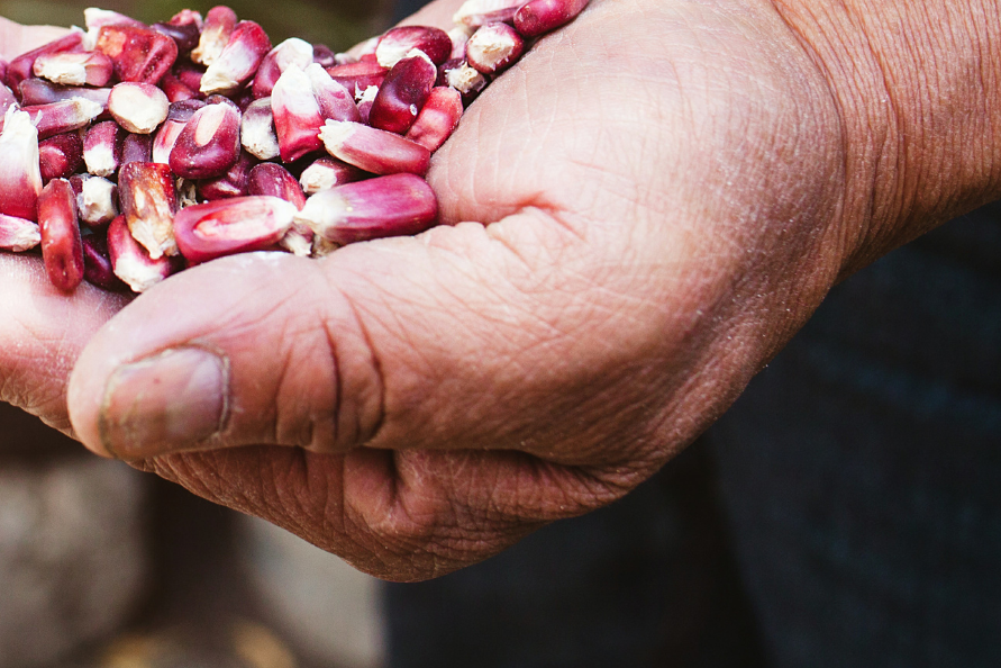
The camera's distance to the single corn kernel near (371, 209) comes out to 19.5 centimeters.
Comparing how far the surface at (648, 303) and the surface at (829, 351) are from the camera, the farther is the surface at (829, 351).
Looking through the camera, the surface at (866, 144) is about 20.2 centimeters away.
